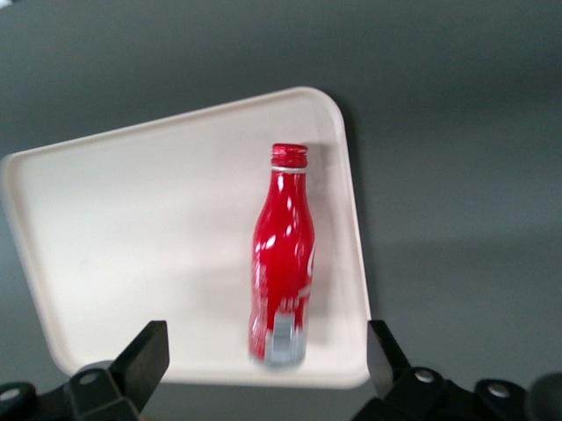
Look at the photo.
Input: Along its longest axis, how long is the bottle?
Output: Approx. 185 millimetres
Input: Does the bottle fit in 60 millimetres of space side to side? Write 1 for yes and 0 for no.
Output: 1
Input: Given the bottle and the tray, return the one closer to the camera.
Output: The bottle
